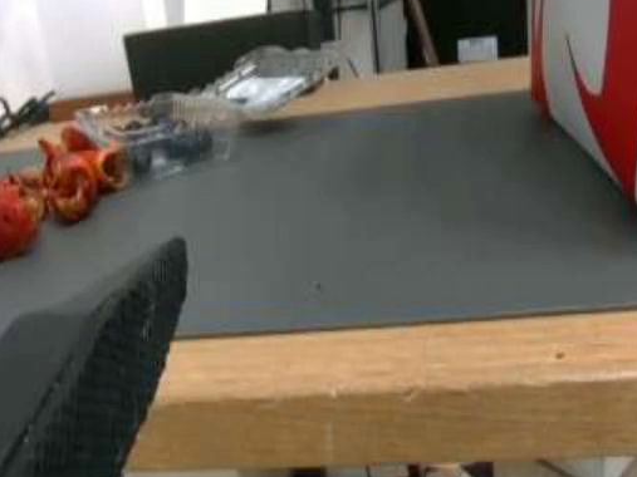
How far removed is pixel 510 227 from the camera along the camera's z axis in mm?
285

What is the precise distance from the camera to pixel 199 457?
0.740 ft

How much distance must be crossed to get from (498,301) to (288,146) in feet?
0.994

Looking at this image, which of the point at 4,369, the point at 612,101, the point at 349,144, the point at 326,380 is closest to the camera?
the point at 4,369

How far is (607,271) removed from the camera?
231 millimetres

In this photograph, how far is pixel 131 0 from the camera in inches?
34.26

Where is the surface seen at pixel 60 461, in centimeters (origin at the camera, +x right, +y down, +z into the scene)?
(-3.5, 2.3, 8.7)

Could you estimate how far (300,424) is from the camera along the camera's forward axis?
0.210 m

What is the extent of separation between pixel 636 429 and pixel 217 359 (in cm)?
14.7

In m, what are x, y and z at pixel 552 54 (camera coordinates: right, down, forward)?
(0.154, -0.091, 0.386)

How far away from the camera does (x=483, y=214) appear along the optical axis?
1.008 feet

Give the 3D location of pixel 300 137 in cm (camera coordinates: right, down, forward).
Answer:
(-1.4, -6.5, 52.6)

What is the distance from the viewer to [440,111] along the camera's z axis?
53.0 cm

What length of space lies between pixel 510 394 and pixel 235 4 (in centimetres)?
69.9

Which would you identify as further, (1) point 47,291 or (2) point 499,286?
(1) point 47,291

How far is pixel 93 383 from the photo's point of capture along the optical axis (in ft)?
0.311

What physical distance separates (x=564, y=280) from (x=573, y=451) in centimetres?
6.2

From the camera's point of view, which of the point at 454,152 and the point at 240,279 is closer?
the point at 240,279

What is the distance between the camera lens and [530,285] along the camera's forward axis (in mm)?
233

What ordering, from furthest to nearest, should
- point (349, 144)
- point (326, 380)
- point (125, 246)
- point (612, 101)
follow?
point (349, 144), point (125, 246), point (612, 101), point (326, 380)

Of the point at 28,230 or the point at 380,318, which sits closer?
the point at 380,318

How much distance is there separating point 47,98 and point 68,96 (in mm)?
42

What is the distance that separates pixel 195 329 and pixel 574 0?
243mm
